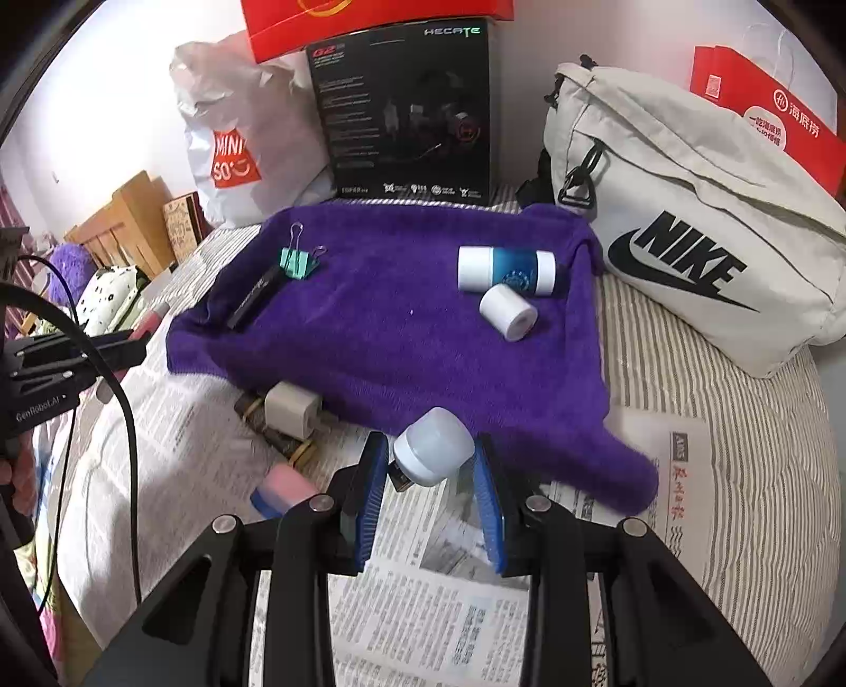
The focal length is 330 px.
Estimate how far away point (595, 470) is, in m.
0.15
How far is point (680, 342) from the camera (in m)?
0.22
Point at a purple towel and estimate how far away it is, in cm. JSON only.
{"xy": [402, 339], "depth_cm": 23.8}
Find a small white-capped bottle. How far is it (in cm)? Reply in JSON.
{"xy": [434, 449], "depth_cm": 10.5}
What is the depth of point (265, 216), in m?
0.39
